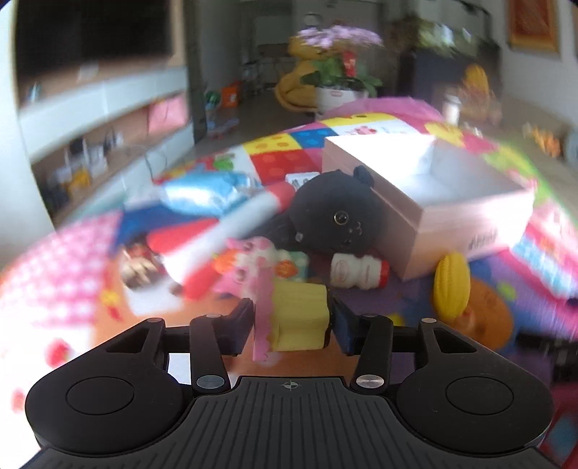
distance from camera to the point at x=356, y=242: 20.3 cm
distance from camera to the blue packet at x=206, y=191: 24.0 cm
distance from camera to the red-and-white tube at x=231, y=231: 23.6 cm
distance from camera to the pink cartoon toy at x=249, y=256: 18.7 cm
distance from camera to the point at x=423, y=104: 73.5 cm
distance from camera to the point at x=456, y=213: 18.5 cm
